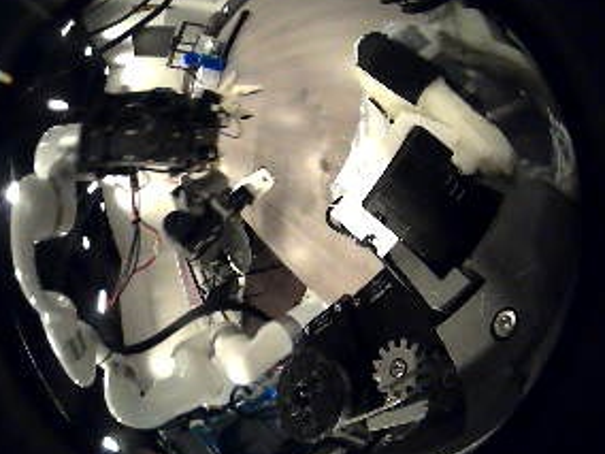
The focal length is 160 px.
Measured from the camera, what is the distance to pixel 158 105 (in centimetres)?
8.7

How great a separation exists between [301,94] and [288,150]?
13.0cm

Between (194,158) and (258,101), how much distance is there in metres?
0.40

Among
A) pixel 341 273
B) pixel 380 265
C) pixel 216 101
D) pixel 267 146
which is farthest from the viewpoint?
pixel 267 146

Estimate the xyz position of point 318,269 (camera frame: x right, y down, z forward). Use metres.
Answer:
(0.035, 0.092, 0.343)

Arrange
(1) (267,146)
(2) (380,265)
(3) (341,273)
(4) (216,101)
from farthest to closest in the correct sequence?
(1) (267,146) > (3) (341,273) > (2) (380,265) > (4) (216,101)

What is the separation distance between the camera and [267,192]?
42.5 cm

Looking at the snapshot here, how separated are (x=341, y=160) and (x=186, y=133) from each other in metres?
0.23

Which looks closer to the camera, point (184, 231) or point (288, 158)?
point (184, 231)

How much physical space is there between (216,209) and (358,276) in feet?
0.83

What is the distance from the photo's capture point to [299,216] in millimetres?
357

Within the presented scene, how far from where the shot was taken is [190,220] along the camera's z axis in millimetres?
151

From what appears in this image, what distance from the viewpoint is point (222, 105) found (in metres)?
0.14

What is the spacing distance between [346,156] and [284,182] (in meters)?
0.17

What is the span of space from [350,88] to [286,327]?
1.679ft

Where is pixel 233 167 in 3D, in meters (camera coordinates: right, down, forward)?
(-0.262, -0.228, 0.554)

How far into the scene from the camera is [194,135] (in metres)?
0.12

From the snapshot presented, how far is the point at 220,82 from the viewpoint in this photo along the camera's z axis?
574 mm

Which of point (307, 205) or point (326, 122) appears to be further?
point (307, 205)

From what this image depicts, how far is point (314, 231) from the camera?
33.5 cm

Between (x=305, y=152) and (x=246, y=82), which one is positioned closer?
(x=305, y=152)

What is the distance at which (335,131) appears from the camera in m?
0.26

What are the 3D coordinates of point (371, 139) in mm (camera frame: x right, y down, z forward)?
(101, -122, 202)
